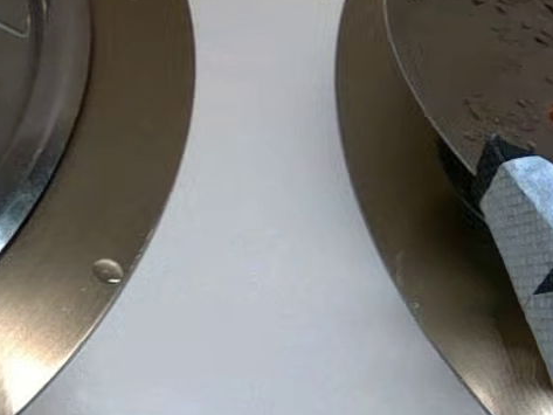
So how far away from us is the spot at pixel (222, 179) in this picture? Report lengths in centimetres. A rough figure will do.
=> The spot at pixel (222, 179) sits 22 centimetres from the camera.
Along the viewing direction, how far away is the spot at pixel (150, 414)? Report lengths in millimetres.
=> In this image, the depth of the spot at pixel (150, 414) is roughly 181 millimetres.
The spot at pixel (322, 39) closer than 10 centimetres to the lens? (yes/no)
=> no
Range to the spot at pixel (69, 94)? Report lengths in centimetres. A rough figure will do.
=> The distance between the lens and the spot at pixel (69, 94) is 23 centimetres.
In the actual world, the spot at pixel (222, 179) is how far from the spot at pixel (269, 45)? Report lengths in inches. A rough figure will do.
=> The 3D distance between the spot at pixel (222, 179) and the spot at pixel (269, 45) comes to 2 inches.
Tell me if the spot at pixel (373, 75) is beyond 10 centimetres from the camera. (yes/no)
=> yes
